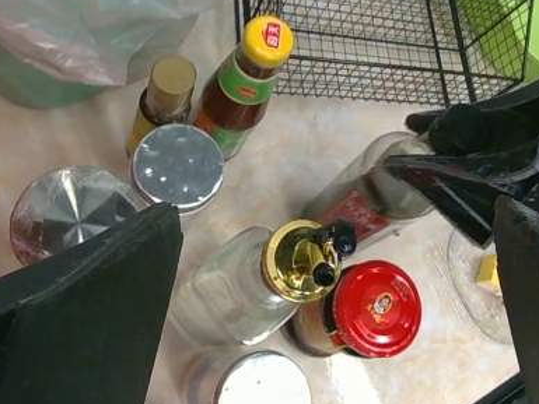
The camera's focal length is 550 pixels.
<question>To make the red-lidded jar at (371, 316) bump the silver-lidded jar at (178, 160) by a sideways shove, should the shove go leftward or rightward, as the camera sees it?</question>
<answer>leftward</answer>
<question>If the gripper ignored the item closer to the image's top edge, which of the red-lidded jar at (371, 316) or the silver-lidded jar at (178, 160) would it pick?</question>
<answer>the red-lidded jar</answer>
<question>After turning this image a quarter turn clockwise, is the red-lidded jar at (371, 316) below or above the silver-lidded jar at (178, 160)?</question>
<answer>below</answer>
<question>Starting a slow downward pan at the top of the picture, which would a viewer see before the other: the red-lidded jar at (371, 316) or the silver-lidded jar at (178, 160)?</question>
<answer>the silver-lidded jar</answer>
